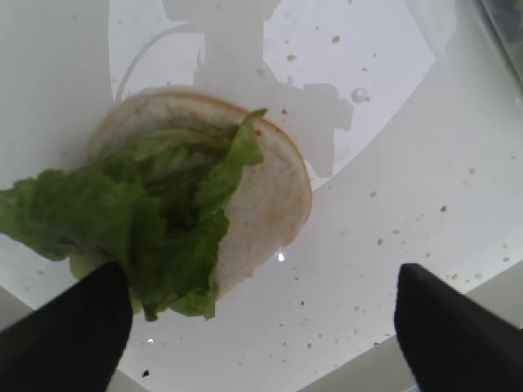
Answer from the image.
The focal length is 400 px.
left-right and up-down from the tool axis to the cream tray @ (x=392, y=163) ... Right 2.1 in, up 0.8 in.
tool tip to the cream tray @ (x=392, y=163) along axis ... 2.3 in.
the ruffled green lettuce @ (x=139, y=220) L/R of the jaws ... Left.
